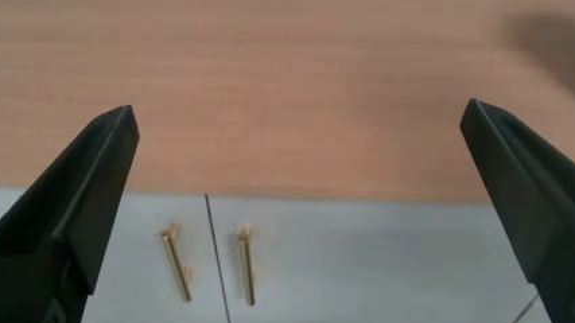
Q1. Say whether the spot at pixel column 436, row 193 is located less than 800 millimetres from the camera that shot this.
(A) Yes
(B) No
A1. A

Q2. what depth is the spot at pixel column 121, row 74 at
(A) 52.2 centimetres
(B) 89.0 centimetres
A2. A

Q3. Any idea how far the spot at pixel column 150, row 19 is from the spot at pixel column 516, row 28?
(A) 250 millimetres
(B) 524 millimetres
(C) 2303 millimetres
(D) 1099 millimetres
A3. B

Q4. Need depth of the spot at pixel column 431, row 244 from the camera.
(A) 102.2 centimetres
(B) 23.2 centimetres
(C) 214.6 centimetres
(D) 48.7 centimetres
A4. D

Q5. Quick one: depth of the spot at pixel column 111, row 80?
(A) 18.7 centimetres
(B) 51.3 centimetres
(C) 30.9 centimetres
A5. B

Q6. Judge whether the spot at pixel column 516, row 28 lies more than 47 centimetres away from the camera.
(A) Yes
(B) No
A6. A

